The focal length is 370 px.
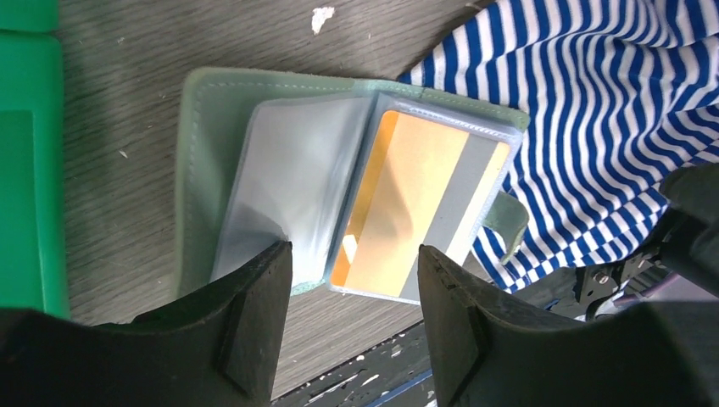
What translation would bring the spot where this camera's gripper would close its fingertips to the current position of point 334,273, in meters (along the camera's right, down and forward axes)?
(-0.009, 0.013, 0.021)

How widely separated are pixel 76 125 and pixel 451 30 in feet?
0.454

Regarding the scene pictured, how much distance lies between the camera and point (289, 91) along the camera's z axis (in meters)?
0.133

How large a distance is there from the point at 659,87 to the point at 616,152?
3.6 cm

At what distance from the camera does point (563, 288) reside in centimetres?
29.2

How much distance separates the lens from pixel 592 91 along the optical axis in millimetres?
176

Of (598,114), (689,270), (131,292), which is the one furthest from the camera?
(689,270)

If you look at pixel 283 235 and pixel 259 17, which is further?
pixel 283 235

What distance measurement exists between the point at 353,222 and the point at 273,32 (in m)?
0.079

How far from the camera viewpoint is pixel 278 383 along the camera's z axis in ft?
0.716

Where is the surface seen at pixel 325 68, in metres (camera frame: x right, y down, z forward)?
(-0.013, -0.051, 0.136)

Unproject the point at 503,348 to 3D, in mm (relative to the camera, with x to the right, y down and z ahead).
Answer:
(24, 24, 62)

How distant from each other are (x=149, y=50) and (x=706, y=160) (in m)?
0.269

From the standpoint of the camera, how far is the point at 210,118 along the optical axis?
0.419 ft

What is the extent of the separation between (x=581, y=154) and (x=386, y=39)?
0.424ft

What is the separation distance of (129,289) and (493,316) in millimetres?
145

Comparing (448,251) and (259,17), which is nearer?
(259,17)

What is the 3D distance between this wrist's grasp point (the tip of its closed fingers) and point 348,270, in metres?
0.024

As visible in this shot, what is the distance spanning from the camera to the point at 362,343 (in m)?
0.230

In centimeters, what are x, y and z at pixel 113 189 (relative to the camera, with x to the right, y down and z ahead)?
(-8.7, -0.6, 12.9)

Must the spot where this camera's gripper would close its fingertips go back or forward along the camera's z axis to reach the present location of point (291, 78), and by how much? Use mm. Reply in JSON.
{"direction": "back", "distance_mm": 19}

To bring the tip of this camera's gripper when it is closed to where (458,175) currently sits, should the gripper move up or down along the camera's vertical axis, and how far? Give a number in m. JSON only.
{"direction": "up", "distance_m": 0.031}

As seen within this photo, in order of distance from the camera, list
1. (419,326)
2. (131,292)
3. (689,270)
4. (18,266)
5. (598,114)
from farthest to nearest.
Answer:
(689,270) → (419,326) → (598,114) → (131,292) → (18,266)

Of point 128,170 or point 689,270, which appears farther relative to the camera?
point 689,270

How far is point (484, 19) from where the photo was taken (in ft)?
0.467

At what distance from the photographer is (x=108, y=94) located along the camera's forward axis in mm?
114

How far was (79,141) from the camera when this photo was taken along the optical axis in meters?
0.117
